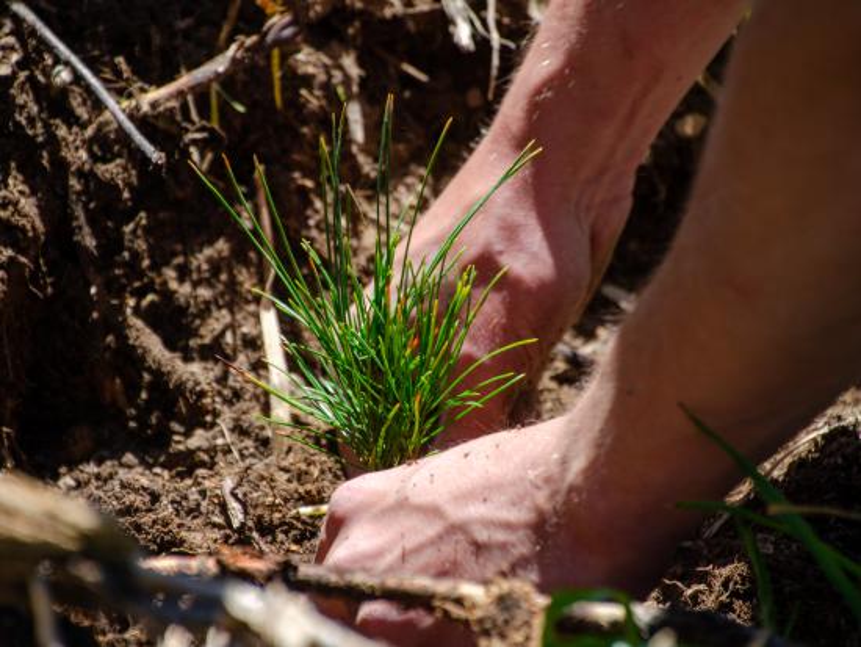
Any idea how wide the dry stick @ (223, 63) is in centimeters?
1.0cm
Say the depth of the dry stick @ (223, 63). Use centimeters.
76.6cm
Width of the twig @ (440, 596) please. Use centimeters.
1.0cm
